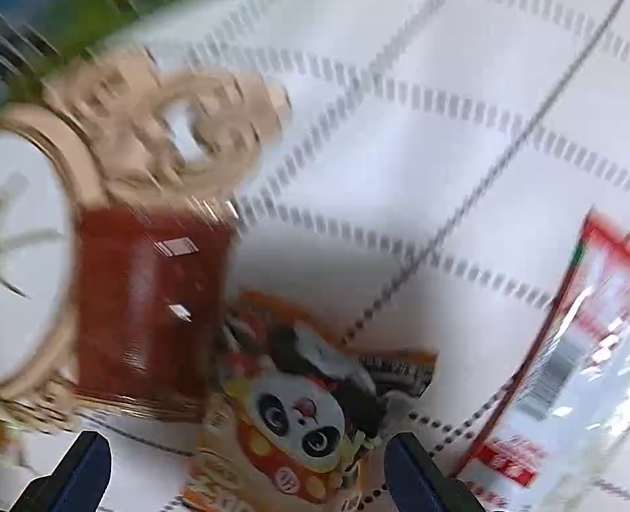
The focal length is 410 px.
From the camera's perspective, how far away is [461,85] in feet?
0.437

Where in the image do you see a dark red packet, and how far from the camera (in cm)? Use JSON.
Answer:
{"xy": [149, 314], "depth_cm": 14.9}

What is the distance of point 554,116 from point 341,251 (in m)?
0.098

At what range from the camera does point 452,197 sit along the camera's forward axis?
0.136m

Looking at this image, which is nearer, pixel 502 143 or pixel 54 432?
pixel 502 143

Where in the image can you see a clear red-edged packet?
(595, 355)

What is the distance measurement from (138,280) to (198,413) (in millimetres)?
59

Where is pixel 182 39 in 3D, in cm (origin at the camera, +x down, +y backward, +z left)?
(-9.0, -14.4, 4.8)

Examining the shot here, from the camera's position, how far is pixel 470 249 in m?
0.136

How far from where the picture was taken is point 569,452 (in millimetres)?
120

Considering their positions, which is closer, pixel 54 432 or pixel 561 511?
pixel 561 511

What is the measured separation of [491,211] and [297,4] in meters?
0.105

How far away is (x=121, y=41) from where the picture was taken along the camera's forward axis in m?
0.145

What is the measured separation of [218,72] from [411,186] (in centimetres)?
8.2

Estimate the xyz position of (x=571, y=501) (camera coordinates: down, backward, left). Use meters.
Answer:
(0.087, -0.116, -0.107)

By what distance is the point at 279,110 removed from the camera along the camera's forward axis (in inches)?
5.59

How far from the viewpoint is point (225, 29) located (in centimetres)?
14.3

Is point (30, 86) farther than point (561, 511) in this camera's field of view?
Yes

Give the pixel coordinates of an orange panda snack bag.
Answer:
(295, 433)

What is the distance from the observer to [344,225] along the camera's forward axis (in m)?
0.143
